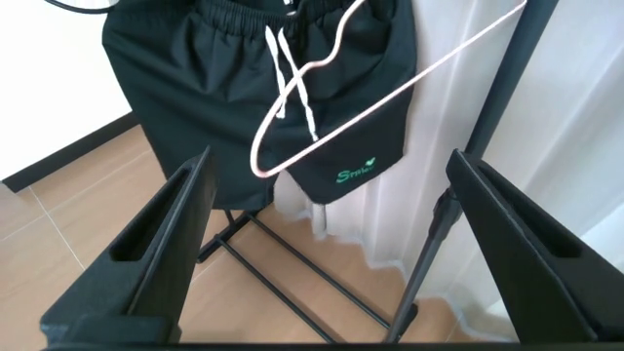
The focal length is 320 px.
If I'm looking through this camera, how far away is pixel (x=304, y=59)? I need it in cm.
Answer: 52.2 centimeters
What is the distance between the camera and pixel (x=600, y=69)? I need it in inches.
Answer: 19.0 inches
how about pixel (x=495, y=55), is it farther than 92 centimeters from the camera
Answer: No
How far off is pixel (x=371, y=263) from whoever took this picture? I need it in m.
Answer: 1.300 meters
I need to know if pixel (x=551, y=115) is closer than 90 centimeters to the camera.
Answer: Yes
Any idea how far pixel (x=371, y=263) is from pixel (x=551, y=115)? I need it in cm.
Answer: 88.7 centimeters
